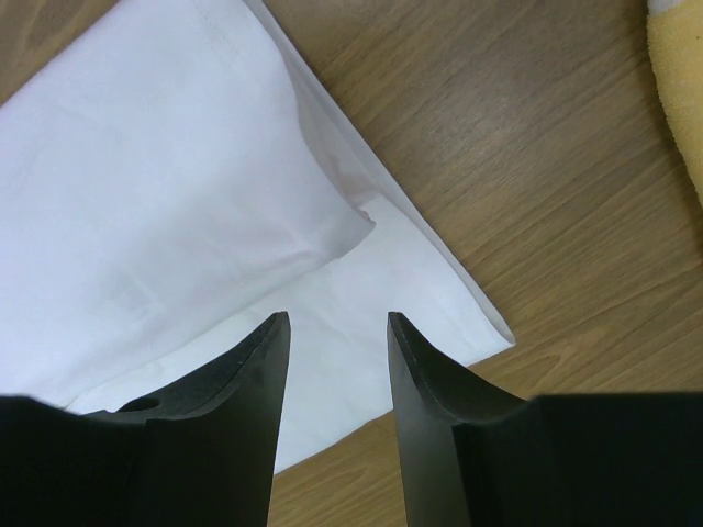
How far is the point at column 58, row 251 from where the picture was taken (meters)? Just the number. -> 0.213
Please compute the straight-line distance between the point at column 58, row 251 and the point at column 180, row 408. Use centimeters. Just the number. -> 18.8
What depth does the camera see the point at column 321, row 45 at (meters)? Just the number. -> 0.173
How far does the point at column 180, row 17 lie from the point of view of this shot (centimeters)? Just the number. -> 16.7
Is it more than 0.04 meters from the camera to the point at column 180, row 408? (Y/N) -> Y
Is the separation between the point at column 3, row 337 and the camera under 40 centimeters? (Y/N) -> Y
